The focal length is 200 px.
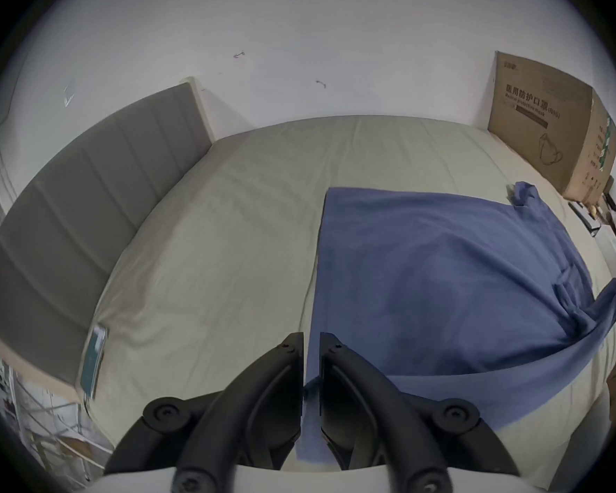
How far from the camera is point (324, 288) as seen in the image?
250 mm

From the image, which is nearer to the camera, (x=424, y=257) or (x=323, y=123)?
(x=424, y=257)

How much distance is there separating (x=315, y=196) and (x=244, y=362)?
307 millimetres

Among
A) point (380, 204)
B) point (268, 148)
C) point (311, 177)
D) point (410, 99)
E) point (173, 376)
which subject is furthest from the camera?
point (410, 99)

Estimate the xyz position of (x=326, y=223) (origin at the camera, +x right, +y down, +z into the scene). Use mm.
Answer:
(31, -38, 323)

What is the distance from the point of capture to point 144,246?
392 millimetres

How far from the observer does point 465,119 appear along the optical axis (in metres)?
0.67

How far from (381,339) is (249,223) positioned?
0.953 ft

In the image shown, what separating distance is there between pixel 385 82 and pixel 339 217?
804mm

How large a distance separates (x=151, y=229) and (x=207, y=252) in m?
0.27

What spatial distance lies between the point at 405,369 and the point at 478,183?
1.509 feet

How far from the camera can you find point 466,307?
0.19 metres

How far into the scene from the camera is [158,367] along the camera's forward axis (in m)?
0.20

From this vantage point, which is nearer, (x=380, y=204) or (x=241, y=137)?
(x=380, y=204)

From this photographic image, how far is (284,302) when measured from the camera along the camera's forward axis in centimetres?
24.7

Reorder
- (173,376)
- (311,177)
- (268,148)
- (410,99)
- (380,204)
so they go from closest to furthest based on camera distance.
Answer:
(173,376) → (380,204) → (311,177) → (268,148) → (410,99)

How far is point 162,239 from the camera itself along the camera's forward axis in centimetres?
39.1

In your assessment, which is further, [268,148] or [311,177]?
[268,148]

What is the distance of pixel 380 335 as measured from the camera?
0.20m

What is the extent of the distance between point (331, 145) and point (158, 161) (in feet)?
1.96

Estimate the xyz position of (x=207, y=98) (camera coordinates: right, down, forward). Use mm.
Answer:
(-496, -730, 717)

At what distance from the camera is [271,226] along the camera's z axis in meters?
0.34

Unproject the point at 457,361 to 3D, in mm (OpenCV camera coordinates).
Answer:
(165, 128, 154)
